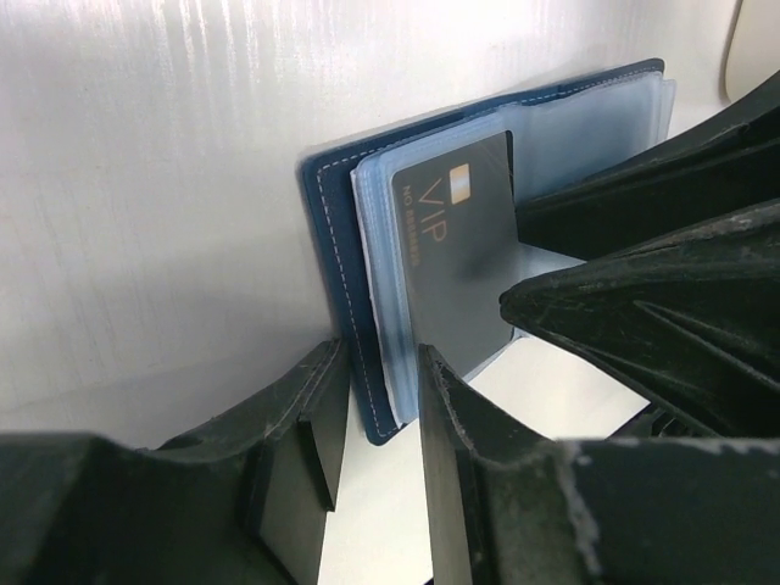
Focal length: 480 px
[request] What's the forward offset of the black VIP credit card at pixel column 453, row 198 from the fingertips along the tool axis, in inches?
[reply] about 1.5 inches
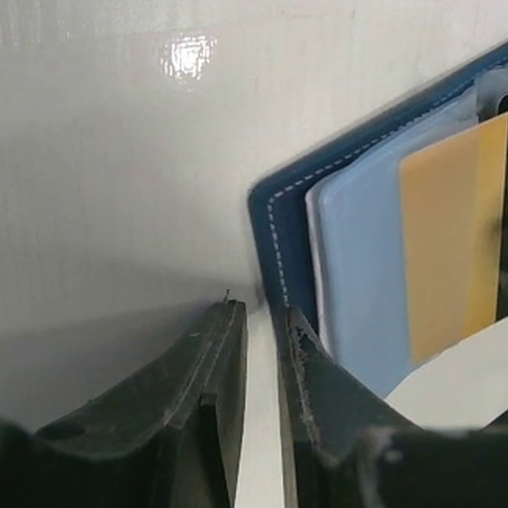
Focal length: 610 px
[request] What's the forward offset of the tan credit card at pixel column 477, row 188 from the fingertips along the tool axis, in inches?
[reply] about 1.8 inches
